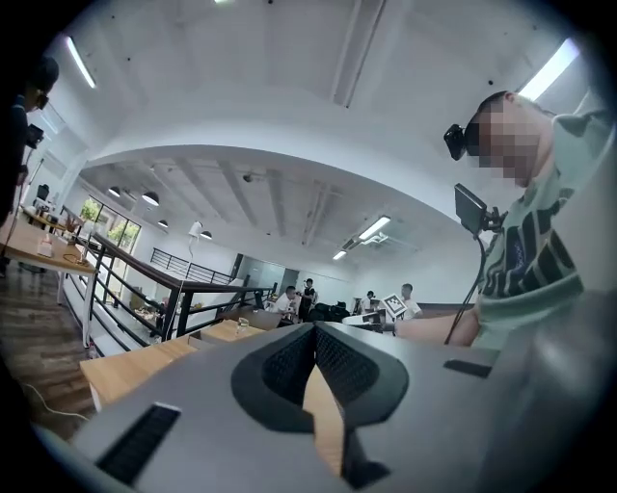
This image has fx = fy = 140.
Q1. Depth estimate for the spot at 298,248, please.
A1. 6.79 metres.

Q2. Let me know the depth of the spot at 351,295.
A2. 6.22 metres.

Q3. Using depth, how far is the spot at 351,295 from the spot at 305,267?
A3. 2.43 metres.

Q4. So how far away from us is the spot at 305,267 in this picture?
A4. 6.60 metres.

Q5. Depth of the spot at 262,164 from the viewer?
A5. 1.16 metres.

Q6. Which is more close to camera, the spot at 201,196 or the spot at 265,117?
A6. The spot at 265,117.

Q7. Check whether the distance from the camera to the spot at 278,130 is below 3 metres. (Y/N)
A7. Y.

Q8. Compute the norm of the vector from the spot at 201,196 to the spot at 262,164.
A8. 5.40 metres.

